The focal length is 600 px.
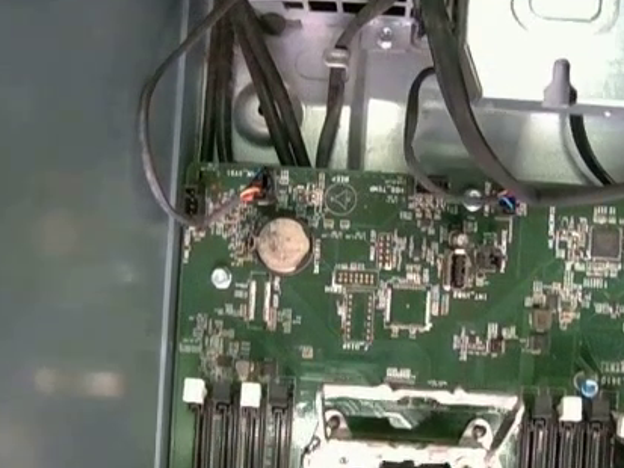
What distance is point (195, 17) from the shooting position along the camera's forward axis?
233 mm

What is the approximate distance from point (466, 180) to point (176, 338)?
12.8 centimetres

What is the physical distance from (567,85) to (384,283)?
0.11 meters

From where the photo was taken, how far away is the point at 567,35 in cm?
14.3

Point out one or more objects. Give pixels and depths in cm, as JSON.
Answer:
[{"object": "coin battery", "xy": [284, 245], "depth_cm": 22.6}]

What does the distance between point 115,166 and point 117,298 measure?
0.132ft

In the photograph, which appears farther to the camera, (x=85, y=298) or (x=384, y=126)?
(x=384, y=126)

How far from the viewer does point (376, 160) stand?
0.24 meters

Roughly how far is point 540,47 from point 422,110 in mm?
99

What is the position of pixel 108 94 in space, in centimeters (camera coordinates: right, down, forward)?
(-5.8, -4.0, 17.8)

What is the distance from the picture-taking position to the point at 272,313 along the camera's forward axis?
0.23 meters

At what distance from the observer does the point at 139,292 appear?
0.684 ft

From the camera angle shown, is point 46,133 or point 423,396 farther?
point 423,396

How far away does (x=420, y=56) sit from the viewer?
24.1 centimetres

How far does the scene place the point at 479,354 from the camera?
222 millimetres

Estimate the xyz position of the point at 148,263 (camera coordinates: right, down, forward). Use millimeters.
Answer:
(-56, 10, 215)

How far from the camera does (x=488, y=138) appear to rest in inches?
9.37

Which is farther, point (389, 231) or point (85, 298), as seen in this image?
point (389, 231)
